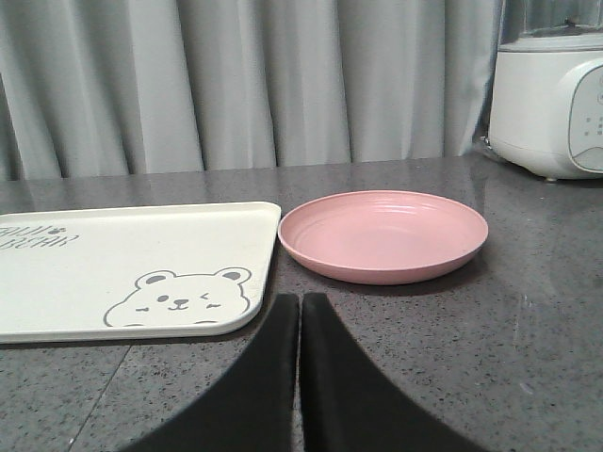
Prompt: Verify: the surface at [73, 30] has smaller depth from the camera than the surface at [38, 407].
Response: No.

